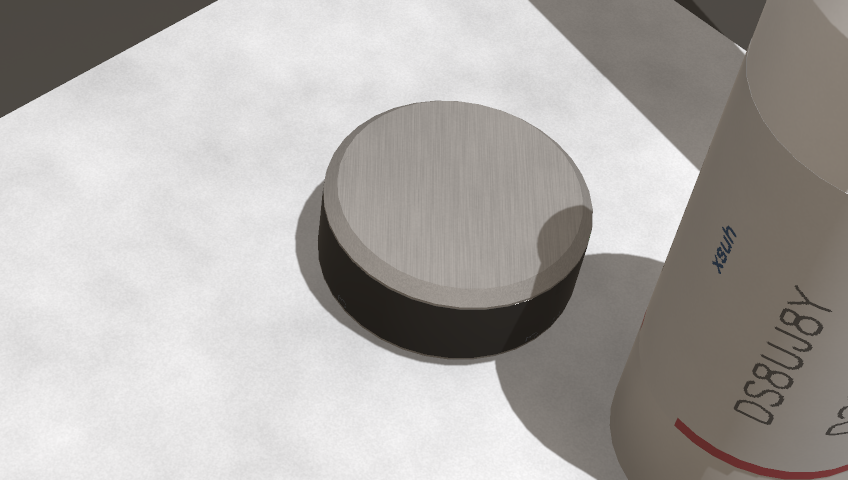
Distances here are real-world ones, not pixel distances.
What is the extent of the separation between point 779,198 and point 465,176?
5.81 inches

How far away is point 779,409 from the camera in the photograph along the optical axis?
0.391 meters

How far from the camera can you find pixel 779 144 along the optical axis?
339mm

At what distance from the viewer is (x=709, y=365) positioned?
1.298 ft

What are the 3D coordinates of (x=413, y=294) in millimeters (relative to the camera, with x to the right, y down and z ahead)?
(-3, 16, 449)

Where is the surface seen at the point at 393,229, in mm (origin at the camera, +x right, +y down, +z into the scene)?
(-9, -3, 460)

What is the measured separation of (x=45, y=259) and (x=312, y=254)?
84 millimetres

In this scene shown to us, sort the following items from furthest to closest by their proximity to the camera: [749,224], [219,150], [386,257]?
[219,150] → [386,257] → [749,224]

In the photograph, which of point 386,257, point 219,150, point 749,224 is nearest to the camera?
point 749,224

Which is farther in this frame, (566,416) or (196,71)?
(196,71)

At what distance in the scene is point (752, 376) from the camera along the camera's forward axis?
386 millimetres

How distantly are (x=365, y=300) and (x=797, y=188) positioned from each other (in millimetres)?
162

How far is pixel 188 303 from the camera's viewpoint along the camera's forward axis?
47.7cm

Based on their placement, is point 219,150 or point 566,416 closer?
point 566,416

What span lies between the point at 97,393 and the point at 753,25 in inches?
11.66

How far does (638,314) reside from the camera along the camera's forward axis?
0.495m

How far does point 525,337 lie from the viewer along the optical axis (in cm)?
47.3

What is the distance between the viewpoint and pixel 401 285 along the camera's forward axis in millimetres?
450

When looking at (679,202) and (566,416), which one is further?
(679,202)

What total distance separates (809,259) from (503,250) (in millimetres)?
127

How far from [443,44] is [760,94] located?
236 mm

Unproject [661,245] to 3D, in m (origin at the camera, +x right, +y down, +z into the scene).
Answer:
(0.080, 0.002, 0.515)

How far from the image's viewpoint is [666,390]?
418 mm
